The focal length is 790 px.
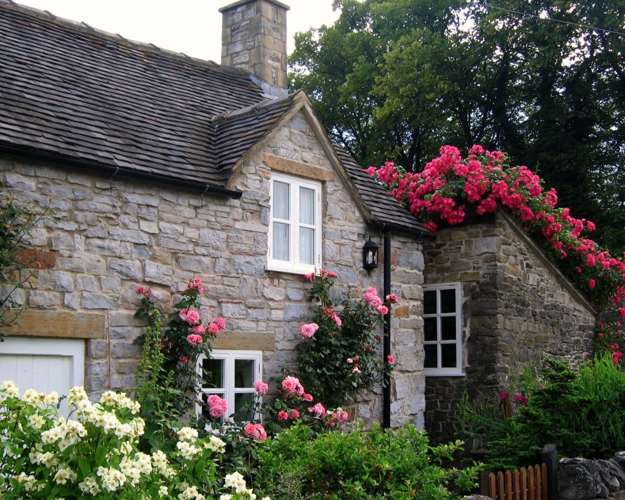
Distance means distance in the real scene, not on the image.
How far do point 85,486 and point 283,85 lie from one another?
11672 millimetres

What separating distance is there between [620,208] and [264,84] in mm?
11478

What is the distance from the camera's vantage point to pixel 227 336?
9.30 meters

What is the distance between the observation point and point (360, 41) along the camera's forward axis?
2619 centimetres

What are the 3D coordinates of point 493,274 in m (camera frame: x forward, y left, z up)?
(12.36, -2.83, -0.38)

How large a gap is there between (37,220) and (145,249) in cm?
126

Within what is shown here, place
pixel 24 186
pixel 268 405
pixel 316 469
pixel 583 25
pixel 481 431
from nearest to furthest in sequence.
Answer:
pixel 316 469 < pixel 24 186 < pixel 268 405 < pixel 481 431 < pixel 583 25

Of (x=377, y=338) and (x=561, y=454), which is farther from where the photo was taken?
(x=377, y=338)

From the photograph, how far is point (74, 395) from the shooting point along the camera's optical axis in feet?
13.7

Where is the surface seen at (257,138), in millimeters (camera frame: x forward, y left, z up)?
(10047, 702, 1407)

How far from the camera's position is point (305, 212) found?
35.1 feet

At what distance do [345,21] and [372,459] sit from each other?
935 inches

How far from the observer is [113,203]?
8531 millimetres

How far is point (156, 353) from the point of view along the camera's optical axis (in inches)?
306

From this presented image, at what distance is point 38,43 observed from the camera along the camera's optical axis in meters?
11.0

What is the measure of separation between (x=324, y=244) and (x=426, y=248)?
311 cm

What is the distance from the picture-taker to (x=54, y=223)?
8.01 m

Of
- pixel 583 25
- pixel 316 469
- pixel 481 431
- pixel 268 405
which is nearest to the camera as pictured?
pixel 316 469

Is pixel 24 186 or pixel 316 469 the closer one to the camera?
pixel 316 469

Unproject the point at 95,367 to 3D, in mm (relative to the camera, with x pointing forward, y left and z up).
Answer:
(8070, 2209, -1200)

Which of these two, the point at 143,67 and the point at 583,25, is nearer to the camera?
the point at 143,67

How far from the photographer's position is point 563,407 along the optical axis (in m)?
8.76

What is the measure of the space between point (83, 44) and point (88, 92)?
2.13 meters
